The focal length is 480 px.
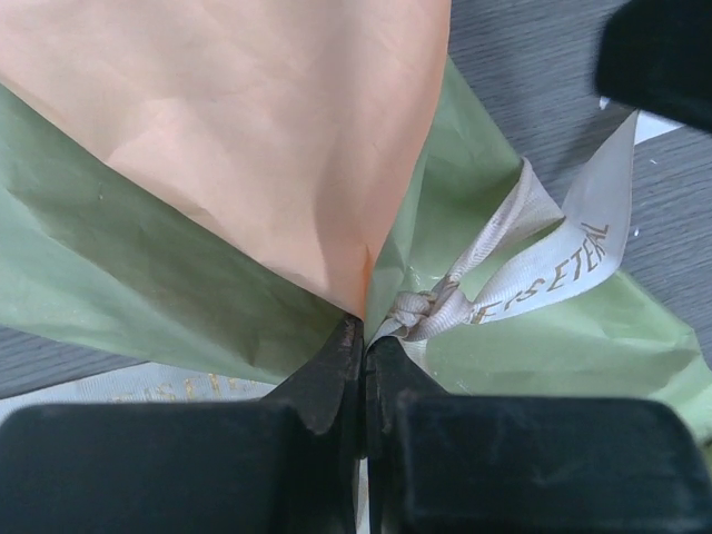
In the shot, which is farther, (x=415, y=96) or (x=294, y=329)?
(x=294, y=329)

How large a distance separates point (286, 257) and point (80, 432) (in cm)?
10.4

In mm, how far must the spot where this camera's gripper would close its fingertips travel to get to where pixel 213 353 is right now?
56

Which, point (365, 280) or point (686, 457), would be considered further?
point (365, 280)

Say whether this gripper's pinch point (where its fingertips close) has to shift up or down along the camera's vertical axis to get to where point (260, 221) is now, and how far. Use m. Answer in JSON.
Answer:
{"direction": "up", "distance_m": 0.032}

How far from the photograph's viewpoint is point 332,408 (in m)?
0.077

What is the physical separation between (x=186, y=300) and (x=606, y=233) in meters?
0.147

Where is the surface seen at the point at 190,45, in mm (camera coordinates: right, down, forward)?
(-47, -63, 137)

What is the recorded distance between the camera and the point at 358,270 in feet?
0.444

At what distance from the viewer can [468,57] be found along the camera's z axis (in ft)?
0.647

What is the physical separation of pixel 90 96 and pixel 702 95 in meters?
0.144

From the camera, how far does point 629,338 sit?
19.4cm

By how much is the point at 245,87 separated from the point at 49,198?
8.1 centimetres

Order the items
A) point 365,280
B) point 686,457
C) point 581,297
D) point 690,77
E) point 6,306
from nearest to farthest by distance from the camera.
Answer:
1. point 686,457
2. point 690,77
3. point 365,280
4. point 6,306
5. point 581,297

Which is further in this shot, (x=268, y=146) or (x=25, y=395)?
(x=25, y=395)

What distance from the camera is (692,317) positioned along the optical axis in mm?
231

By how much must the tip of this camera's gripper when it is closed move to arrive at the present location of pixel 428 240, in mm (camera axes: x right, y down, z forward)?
(25, -29, 31)

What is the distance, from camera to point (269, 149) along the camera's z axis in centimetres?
13.9

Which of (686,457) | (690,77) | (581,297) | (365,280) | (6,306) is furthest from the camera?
(581,297)

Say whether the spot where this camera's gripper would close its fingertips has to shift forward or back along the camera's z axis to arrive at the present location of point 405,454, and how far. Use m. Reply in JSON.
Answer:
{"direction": "back", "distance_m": 0.116}

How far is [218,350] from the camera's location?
168 millimetres

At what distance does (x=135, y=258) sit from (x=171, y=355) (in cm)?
3.6

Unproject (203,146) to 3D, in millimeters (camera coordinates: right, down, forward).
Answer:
(-43, -34, 138)

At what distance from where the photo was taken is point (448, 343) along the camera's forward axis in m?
0.196

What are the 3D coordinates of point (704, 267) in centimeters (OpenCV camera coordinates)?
(17.1, 0.0, 22.9)

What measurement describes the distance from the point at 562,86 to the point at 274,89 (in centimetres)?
13.4

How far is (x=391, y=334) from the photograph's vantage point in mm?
130
